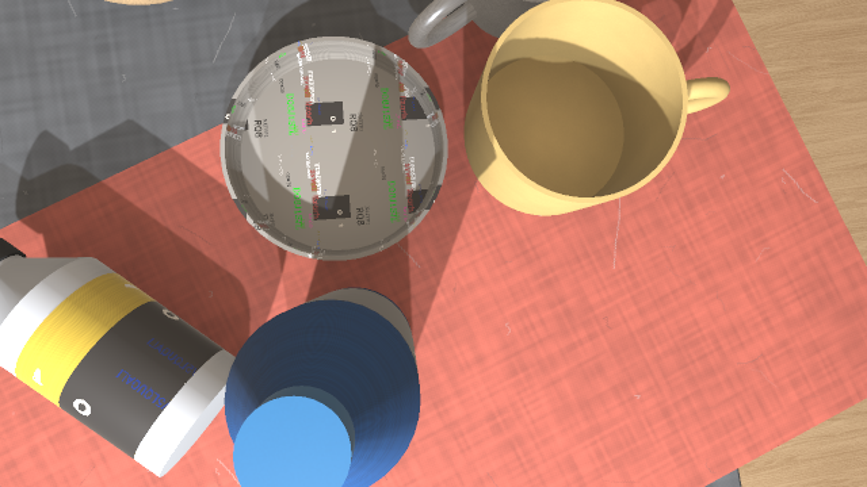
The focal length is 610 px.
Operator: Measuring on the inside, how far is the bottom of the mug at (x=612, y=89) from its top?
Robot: Roughly 0.08 meters
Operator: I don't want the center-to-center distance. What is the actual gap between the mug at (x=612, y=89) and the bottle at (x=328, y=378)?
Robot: Roughly 0.09 meters
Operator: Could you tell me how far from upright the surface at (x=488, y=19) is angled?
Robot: Roughly 6°
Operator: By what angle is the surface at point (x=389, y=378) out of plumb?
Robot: Roughly 28°
